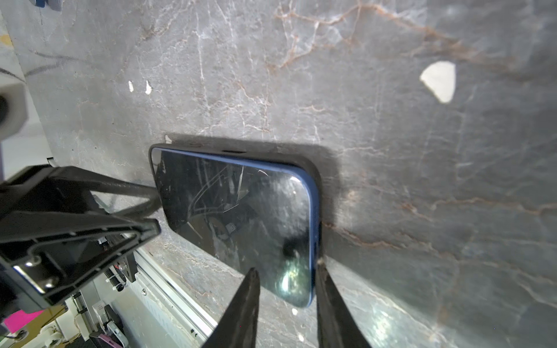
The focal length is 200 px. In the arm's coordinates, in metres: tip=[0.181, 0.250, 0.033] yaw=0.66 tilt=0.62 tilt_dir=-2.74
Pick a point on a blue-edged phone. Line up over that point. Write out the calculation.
Blue-edged phone: at (240, 201)
Spot straight below the gripper: (291, 269)
Offset right in the picture ≈ -0.033 m
Offset up in the picture ≈ 0.027 m
Picture right, in the arm's axes = (cos(yaw), sin(yaw)) = (cos(0.66), sin(0.66)) = (0.790, 0.613)
Picture up, in the arm's axes = (-sin(yaw), cos(yaw)) = (-0.613, 0.790)
Move = offset right · picture right + offset up · picture up = -0.033 · (0.790, 0.613) + 0.027 · (-0.613, 0.790) = (-0.043, 0.001) m
Goal = tip + move = (0.181, 0.250) + (-0.043, 0.001) = (0.138, 0.251) m
Distance to move = √((-0.043)² + 0.001²) = 0.043 m
Lined up before moving (within 0.02 m)? 0.043 ≥ 0.02, so no
